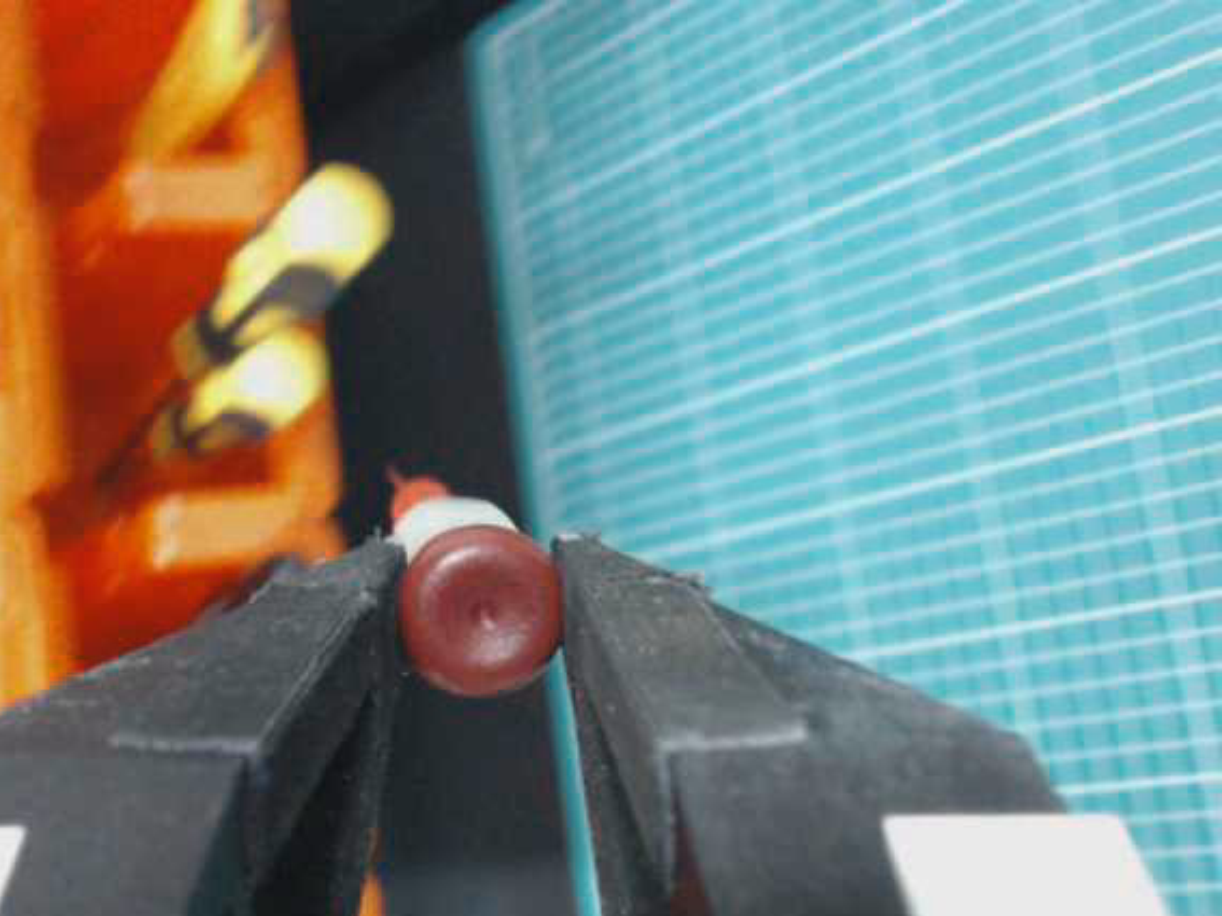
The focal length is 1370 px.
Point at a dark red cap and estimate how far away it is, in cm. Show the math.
Location: (481, 587)
Endpoints: (480, 526), (480, 695)
Size in the image = 695 - 526 = 169 px
True size ≈ 1.8 cm
Distance from the camera = focal length × true size / size in the image = 1370 × 1.8 / 169 = 14.6 cm
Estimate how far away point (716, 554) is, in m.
0.497
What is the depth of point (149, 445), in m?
0.488
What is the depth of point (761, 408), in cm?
48.7
